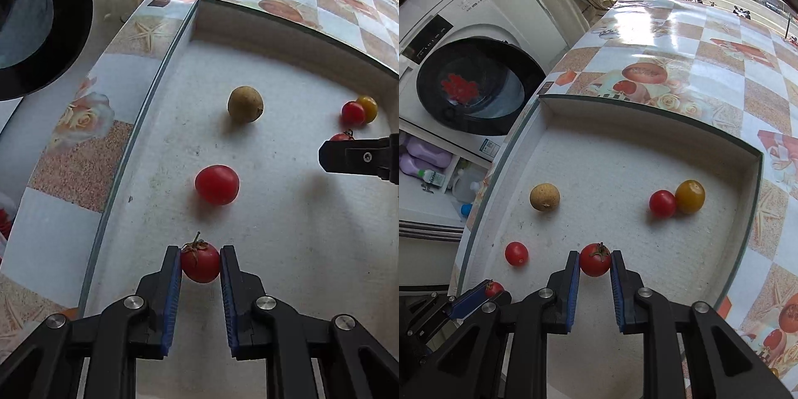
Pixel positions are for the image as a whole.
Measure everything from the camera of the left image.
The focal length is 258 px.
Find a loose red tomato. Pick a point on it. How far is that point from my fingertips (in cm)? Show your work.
Where the fingertips would meet: pixel (201, 254), depth ≈ 13.1 cm
Loose red tomato: pixel (217, 184), depth ≈ 13.5 cm
Ahead = object depth - fingertip depth = 13.5 - 13.1 = 0.4 cm
Right of the fingertips ≈ 0.8 cm
Down from the fingertips ≈ -3.6 cm
Straight-line distance = sqrt(ahead^2 + right^2 + down^2) = sqrt(0.4^2 + 0.8^2 + (-3.6)^2) = 3.7 cm
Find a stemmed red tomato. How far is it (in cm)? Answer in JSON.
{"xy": [200, 262], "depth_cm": 11.3}
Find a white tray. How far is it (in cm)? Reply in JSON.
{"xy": [283, 236], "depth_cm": 14.8}
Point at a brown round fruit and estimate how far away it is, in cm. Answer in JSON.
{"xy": [245, 103], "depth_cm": 15.0}
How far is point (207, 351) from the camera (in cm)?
12.3
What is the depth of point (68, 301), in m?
0.13
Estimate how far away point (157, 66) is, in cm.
18.6
